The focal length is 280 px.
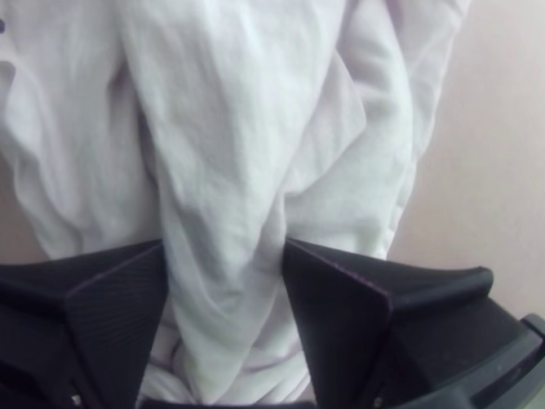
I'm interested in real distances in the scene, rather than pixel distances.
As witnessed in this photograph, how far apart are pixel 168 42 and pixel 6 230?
22.6 cm

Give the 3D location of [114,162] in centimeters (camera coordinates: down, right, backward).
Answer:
(-1.5, -5.8, -9.1)

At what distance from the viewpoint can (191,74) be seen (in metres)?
0.062

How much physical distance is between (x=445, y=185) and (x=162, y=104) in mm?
151

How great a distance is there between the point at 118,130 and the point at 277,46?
0.064 m

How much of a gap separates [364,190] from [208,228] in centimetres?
5.6

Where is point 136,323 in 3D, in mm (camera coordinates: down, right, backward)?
(34, -36, -66)

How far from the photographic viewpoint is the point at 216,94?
2.51 inches

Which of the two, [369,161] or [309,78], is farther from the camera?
[369,161]

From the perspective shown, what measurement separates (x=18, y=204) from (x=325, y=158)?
21.1 centimetres

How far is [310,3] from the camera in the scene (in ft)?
0.207

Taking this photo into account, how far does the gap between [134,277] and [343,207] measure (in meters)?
0.071

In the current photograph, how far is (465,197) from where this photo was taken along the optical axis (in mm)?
144

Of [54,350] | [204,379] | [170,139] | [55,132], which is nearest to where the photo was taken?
[54,350]

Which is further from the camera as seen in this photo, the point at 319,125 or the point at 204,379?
the point at 204,379

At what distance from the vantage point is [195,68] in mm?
62

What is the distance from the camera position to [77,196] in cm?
10.1

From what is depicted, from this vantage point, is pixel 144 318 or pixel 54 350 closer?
pixel 54 350

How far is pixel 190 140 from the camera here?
68 millimetres

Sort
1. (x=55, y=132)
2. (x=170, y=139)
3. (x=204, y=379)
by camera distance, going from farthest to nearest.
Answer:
(x=204, y=379), (x=55, y=132), (x=170, y=139)

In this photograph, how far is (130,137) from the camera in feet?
0.291

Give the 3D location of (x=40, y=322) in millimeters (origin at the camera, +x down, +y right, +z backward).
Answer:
(23, -39, -33)

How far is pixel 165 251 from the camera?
0.086 metres
